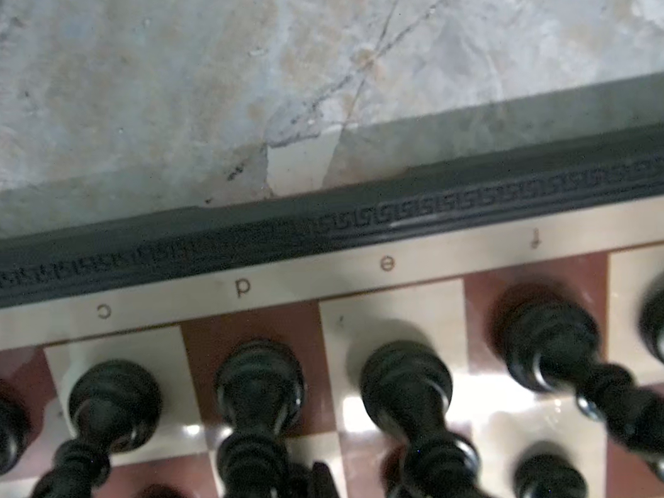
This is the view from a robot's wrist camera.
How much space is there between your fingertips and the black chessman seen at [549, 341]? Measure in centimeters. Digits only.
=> 6.3
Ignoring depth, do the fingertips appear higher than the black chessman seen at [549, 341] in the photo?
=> no
